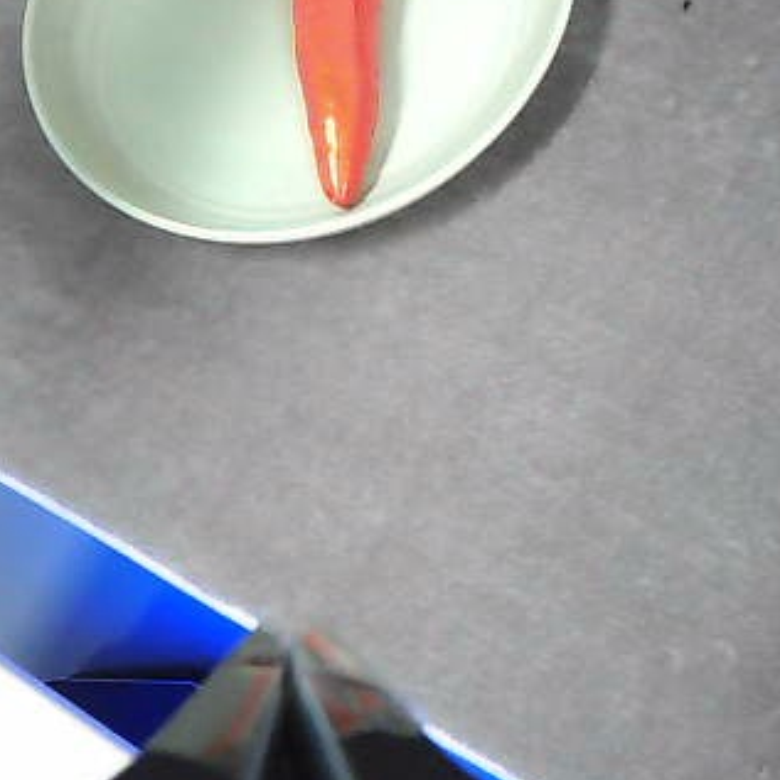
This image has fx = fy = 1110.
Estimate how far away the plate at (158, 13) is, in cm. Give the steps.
True size ≈ 19.1 cm
Edges: (23, 45), (557, 45)
Size in the image = 557 - 23 = 534 px
Depth = focal length * true size / size in the image = 1110 * 19.1 / 534 = 39.7 cm
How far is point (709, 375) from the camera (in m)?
0.336
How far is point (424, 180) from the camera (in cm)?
35.9
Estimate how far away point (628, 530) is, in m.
0.328
